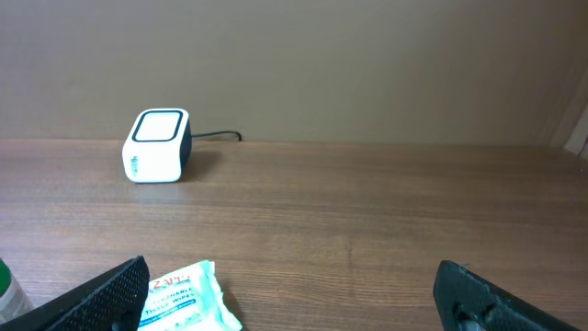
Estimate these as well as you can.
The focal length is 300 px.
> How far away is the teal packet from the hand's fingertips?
The teal packet lies roughly 0.195 meters from the fingertips.
